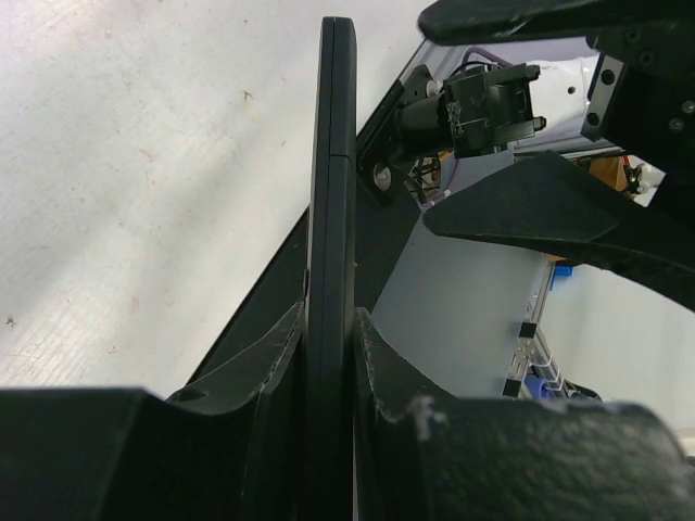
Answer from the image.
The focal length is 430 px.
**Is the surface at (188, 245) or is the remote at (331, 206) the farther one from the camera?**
surface at (188, 245)

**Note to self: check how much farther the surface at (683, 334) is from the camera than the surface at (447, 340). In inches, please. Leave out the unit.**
57.3

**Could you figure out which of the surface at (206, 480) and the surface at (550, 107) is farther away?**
surface at (550, 107)

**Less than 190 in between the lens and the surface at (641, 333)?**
yes

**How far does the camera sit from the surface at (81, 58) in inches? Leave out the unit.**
10.2

